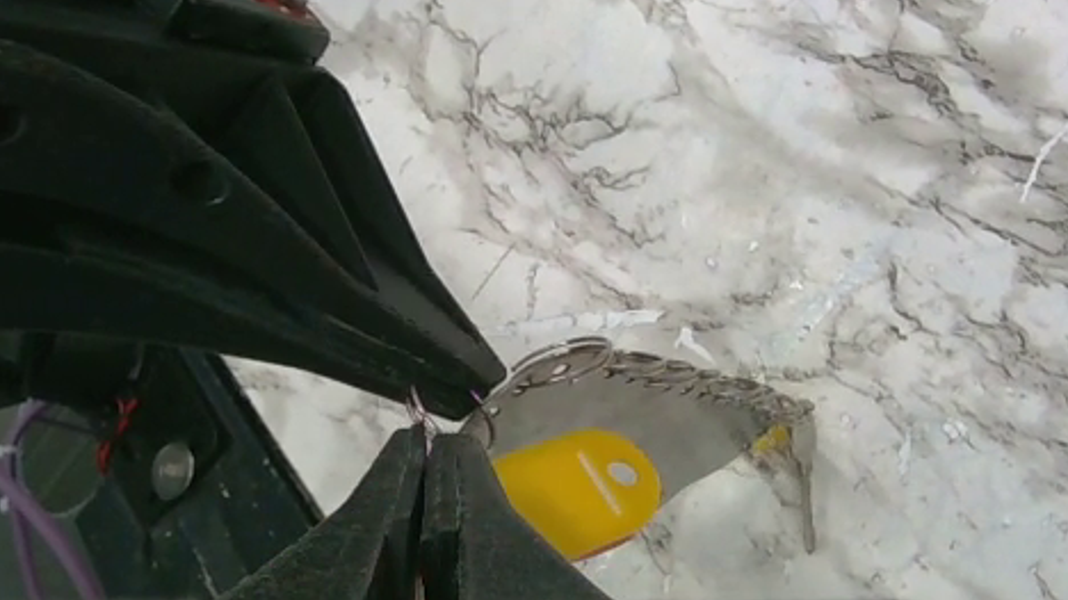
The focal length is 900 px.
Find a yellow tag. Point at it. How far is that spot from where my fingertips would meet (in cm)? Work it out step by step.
Where the fingertips would meet: at (433, 445), depth ≈ 14.9 cm
Yellow tag: at (585, 489), depth ≈ 16.1 cm
Forward = object depth - fingertip depth = 16.1 - 14.9 = 1.2 cm
Right of the fingertips ≈ 2.7 cm
Down from the fingertips ≈ 0.9 cm
Distance = sqrt(forward^2 + right^2 + down^2) = sqrt(1.2^2 + 2.7^2 + 0.9^2) = 3.1 cm
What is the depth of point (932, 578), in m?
0.292
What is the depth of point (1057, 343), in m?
0.290
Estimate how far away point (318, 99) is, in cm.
19.2
